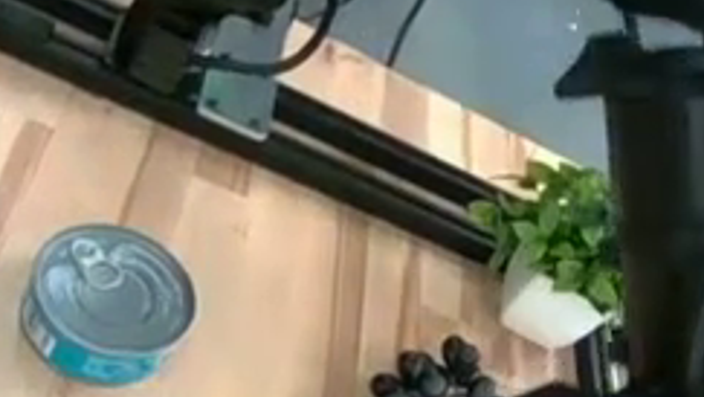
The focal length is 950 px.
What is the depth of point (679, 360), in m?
0.351
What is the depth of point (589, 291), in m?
0.634
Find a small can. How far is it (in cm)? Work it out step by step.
Location: (108, 305)
Endpoints: (36, 259), (169, 347)
Apparent span = √((169 − 36)² + (347 − 259)²) = 159 px
Real span ≈ 8.1 cm
Distance = focal length × real span / apparent span = 950 × 8.1 / 159 = 48.4 cm
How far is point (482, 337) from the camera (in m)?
0.696
